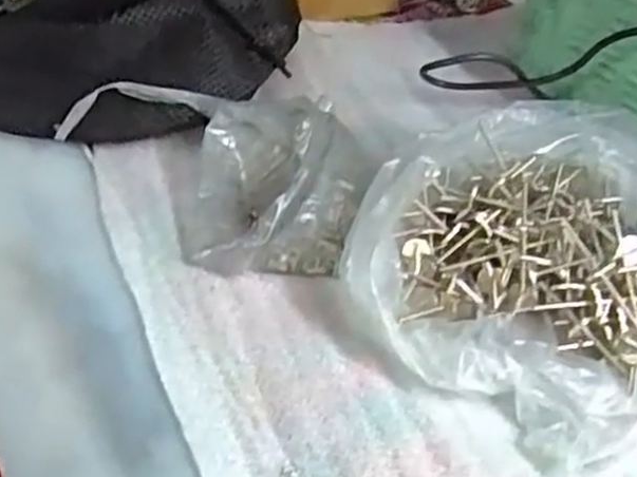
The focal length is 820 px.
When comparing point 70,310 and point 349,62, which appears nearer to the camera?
point 70,310

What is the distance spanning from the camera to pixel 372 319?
38.5 cm

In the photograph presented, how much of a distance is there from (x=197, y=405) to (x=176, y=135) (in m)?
0.200

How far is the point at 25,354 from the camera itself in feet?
1.265

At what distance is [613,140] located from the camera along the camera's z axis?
44.9 cm

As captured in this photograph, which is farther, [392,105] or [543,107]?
[392,105]

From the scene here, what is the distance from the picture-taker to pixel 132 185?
0.476 metres

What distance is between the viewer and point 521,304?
412 millimetres

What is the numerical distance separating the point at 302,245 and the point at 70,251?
12.2cm

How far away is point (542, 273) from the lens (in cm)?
41.4

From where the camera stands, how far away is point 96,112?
48.4 centimetres

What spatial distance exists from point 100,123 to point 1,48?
0.277ft

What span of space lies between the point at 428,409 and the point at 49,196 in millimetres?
245

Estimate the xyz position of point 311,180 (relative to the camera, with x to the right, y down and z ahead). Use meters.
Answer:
(-0.004, -0.030, 0.430)

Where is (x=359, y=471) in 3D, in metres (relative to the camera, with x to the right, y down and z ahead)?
(0.017, 0.097, 0.349)

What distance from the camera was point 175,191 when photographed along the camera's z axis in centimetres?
47.6

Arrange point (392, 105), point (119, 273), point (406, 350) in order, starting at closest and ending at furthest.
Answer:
point (406, 350)
point (119, 273)
point (392, 105)

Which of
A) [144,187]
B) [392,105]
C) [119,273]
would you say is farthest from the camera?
[392,105]

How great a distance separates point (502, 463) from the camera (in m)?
0.357

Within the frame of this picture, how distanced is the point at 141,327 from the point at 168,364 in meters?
0.027

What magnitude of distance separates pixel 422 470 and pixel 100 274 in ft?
0.613

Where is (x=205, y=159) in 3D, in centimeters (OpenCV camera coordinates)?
(-6.7, -4.7, 48.5)
